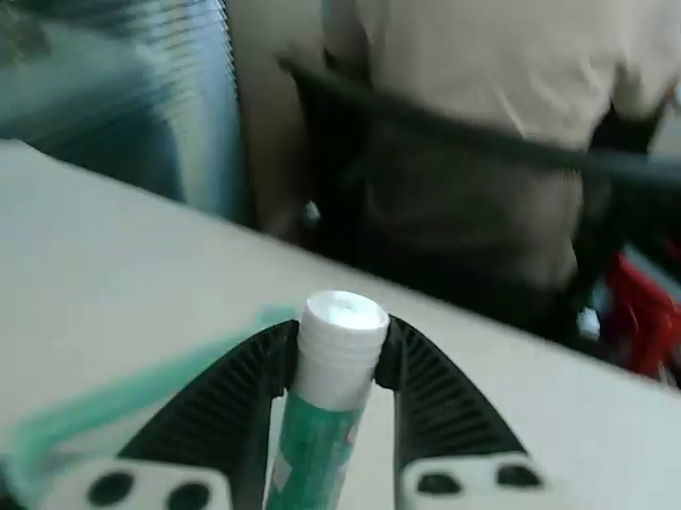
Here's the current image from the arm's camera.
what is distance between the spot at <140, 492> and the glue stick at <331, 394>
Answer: about 6.0 cm
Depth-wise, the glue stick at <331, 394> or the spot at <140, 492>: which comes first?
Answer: the spot at <140, 492>
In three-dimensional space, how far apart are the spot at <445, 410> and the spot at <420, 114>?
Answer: about 46.4 cm
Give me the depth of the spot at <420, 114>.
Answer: about 51.9 cm
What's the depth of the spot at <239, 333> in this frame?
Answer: about 46.1 cm
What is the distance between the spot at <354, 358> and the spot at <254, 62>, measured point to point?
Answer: about 108.9 cm
